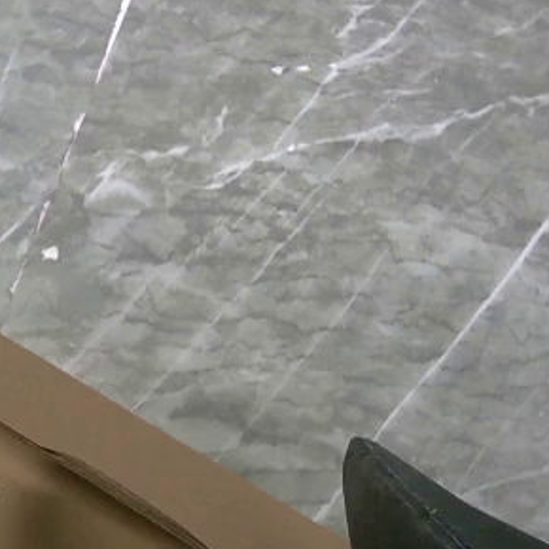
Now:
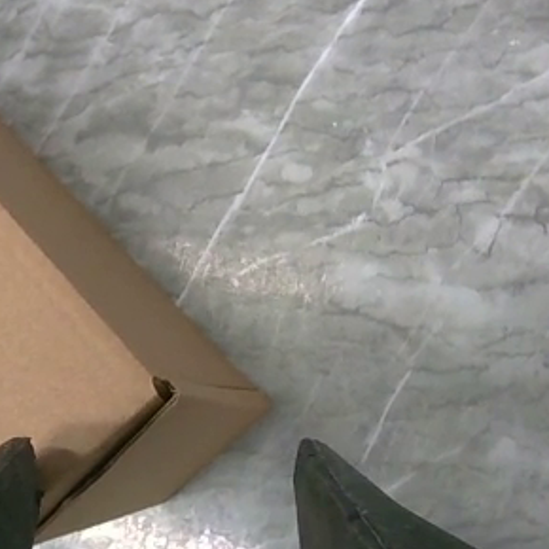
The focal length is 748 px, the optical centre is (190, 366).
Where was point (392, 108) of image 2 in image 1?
[461, 457]
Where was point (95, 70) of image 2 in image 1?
[197, 353]
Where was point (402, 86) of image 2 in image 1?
[469, 439]
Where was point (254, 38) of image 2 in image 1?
[350, 366]
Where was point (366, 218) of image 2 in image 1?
hidden
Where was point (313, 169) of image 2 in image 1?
hidden
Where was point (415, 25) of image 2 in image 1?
[482, 391]
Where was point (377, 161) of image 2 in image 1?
hidden
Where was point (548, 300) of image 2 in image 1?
out of view
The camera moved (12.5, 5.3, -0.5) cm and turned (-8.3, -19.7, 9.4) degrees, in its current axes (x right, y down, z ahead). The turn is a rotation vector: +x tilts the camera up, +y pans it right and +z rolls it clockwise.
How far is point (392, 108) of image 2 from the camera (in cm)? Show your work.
In image 1: (461, 457)
Lens distortion: small
Corrected for the turn = (461, 457) rotated by (8.3, 19.7, -9.4) degrees = (812, 276)
Parallax in x = 812 - 392 = 420 px
Pixels from centre = 812 - 190 = 622 px
Depth = (focal length * move right - pixels from centre * move ahead) / parallax = (748 * 12.5 - 622 * (-0.5)) / 420 = (9350 - (-311)) / 420 = 9661 / 420 = 23.0 cm
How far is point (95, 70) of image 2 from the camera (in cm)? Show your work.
In image 1: (197, 353)
Lens distortion: small
Corrected for the turn = (197, 353) rotated by (8.3, 19.7, -9.4) degrees = (455, 215)
Parallax in x = 455 - 95 = 360 px
Pixels from centre = 455 - 190 = 265 px
Depth = (focal length * move right - pixels from centre * move ahead) / parallax = (748 * 12.5 - 265 * (-0.5)) / 360 = (9350 - (-132.5)) / 360 = 9482.5 / 360 = 26.3 cm
